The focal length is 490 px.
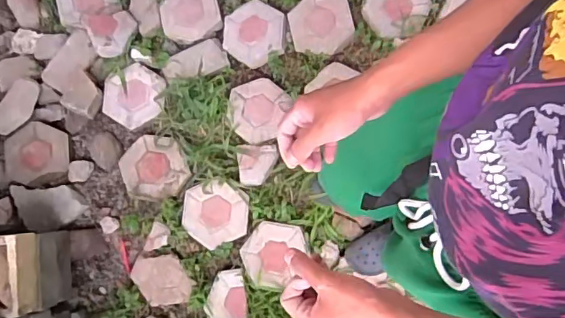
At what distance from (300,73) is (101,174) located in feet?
2.30

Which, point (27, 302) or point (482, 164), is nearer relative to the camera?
point (482, 164)

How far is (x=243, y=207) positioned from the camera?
1.48 meters

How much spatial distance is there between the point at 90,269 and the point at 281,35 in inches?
37.22

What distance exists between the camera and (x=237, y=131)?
5.009ft

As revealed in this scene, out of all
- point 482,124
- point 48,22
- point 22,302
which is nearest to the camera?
point 482,124

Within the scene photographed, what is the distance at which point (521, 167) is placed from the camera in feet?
1.10

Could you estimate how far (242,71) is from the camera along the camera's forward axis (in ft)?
5.29

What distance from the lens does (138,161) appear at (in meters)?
1.50

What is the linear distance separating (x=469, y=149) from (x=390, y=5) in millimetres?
1310

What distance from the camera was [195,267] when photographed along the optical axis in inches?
58.34

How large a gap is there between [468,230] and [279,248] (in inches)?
43.59

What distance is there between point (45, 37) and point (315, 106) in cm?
140.9

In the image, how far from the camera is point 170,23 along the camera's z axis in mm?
1610

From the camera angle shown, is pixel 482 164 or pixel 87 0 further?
pixel 87 0

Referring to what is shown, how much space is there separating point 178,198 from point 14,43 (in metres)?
0.76

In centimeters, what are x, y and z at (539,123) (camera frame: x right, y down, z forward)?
(16.3, -2.3, 31.1)

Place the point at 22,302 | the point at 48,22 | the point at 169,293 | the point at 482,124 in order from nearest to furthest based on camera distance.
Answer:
the point at 482,124, the point at 22,302, the point at 169,293, the point at 48,22

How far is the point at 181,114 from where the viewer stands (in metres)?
1.53

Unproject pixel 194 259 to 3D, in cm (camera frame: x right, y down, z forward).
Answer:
(-26.7, 30.3, 148.6)

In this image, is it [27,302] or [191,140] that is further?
[191,140]

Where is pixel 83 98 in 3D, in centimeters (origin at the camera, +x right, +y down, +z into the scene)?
(-61.0, -18.5, 150.6)

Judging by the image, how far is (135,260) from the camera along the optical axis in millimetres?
1521
